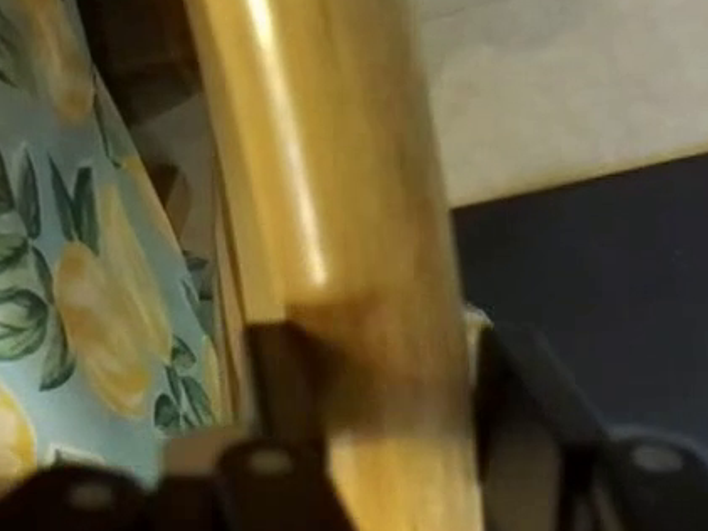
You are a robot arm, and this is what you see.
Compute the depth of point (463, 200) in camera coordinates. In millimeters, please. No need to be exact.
1262mm.
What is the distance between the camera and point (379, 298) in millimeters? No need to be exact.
160mm.
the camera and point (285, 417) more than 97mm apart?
Yes.
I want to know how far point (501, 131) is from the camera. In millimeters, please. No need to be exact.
1217mm.
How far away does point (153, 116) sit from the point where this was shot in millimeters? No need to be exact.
712mm.
